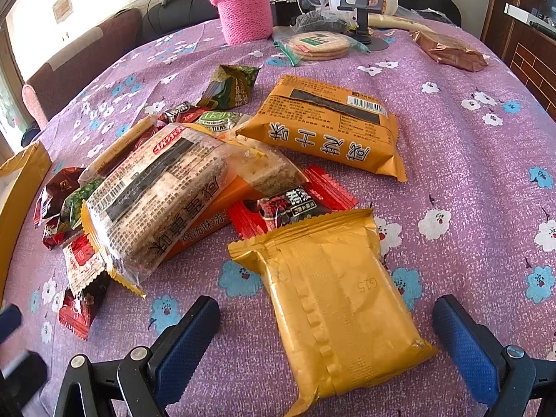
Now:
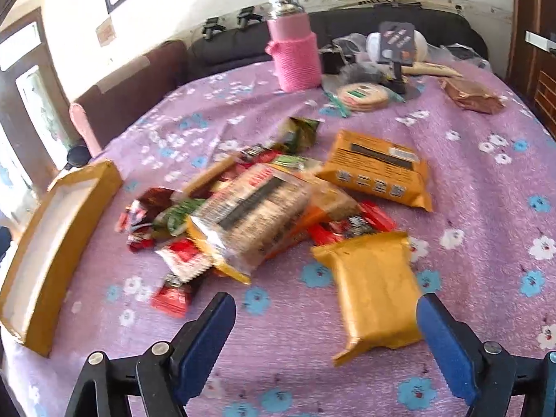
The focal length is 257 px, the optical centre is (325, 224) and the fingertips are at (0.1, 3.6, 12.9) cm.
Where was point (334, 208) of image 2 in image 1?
[265, 178]
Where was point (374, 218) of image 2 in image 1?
[323, 190]
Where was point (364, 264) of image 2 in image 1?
[309, 267]
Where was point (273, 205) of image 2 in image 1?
[172, 179]
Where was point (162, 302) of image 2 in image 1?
[67, 316]
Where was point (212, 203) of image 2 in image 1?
[108, 182]
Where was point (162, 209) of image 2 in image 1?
[68, 194]
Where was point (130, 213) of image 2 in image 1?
[42, 203]
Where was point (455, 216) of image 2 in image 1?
[438, 192]
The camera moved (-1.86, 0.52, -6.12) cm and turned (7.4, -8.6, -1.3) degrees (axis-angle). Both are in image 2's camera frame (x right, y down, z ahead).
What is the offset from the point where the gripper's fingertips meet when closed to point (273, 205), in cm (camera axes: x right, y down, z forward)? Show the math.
In image 1: (172, 179)
Lens distortion: too large to triangulate
Depth by eye ≈ 17.7 cm
Right of the camera = (x - centre x) * depth / focal length = (273 - 325) * 17.7 / 257 = -3.6 cm
Down from the camera = (y - centre y) * depth / focal length = (205 - 224) * 17.7 / 257 = -1.3 cm
From the fingertips = (right, down, depth) - fingertips = (-3.6, -1.3, 17.7) - (0.1, 3.6, 12.9) = (-3.7, -4.9, 4.8) cm
If I closed now, would that point be between the fingertips? no
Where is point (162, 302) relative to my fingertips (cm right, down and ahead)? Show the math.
In image 1: (67, 316)
Lens distortion: too large to triangulate
Depth by eye ≈ 16.3 cm
Right of the camera ≈ -12.6 cm
Down from the camera ≈ 6.0 cm
From the fingertips = (right, down, depth) - fingertips = (-12.6, 6.0, 16.3) - (0.1, 3.6, 12.9) = (-12.7, 2.4, 3.4) cm
If I closed now, would that point be between the fingertips? no
